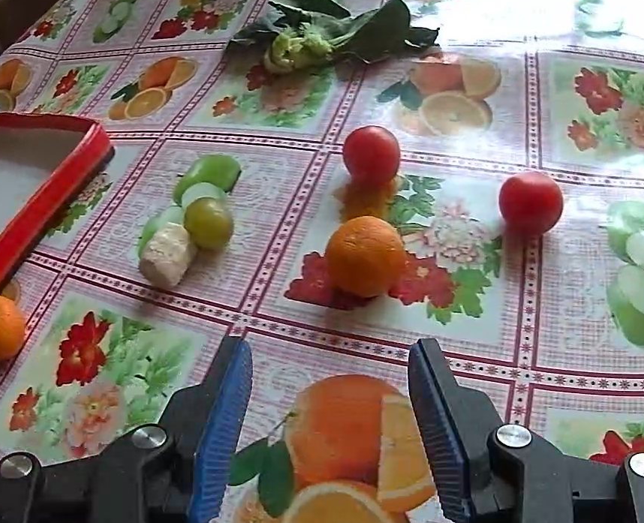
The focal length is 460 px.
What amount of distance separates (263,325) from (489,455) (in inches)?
5.58

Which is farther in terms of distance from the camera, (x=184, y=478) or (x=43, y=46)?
(x=43, y=46)

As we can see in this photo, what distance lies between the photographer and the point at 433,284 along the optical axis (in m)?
0.205

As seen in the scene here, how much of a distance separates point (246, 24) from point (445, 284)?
319 mm

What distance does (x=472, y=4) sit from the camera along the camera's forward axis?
330mm

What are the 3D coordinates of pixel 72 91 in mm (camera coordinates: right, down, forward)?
(-260, -172, 405)

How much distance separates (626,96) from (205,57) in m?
0.343

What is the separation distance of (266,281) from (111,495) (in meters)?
0.161

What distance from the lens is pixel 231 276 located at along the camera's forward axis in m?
0.226

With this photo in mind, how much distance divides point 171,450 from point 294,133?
241 millimetres

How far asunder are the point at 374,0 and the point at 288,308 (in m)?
0.302

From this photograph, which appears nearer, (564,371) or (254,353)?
(564,371)

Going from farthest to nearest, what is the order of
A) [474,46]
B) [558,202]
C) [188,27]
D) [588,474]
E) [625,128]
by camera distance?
[188,27], [474,46], [625,128], [558,202], [588,474]

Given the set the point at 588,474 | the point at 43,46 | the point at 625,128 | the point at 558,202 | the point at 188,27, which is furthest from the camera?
the point at 43,46

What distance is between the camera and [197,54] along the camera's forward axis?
0.380 meters

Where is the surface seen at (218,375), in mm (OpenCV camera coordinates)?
(-23, 26, 99)

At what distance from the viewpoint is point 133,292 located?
0.229 metres

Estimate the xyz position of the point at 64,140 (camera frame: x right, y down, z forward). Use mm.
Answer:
(-206, -93, 319)

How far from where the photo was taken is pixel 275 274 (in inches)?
8.75

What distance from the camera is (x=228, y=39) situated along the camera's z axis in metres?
0.380

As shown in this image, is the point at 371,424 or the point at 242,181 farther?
the point at 242,181

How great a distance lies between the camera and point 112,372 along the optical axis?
0.199m

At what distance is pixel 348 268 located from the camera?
0.191m
